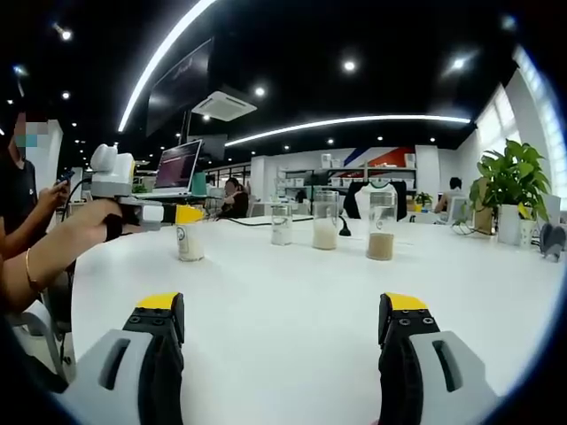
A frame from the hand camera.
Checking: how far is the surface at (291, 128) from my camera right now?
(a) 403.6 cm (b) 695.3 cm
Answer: a
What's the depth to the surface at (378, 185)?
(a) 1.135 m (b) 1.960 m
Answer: a
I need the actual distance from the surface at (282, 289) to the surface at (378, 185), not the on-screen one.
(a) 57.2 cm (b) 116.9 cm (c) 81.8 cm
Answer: b
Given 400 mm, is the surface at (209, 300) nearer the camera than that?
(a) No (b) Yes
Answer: b
